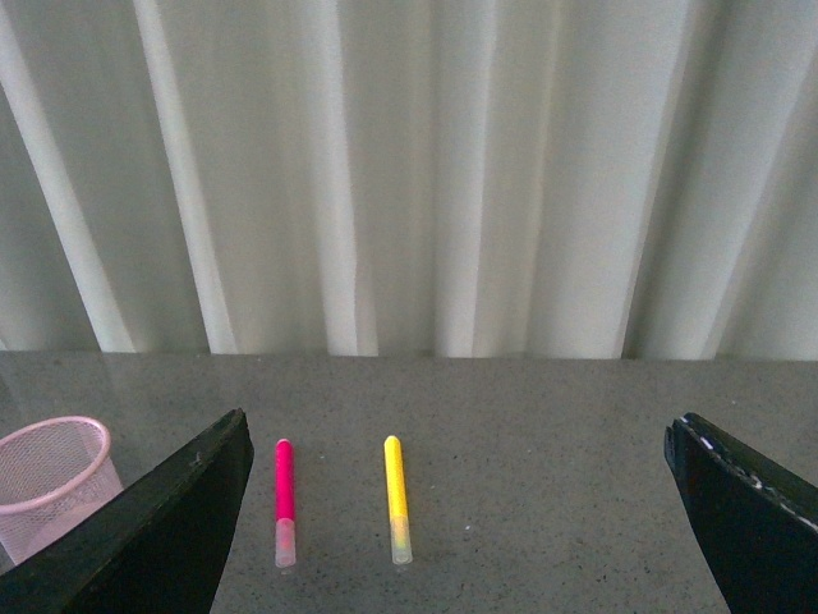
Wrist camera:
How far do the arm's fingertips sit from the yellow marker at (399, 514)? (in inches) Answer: 14.1 in
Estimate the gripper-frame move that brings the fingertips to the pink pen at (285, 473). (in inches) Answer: left: 4.8 in, down: 11.4 in, forward: 9.9 in
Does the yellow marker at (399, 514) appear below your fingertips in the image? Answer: yes
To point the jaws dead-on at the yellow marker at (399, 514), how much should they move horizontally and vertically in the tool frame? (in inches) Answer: left: 0.7 in, down: 11.4 in
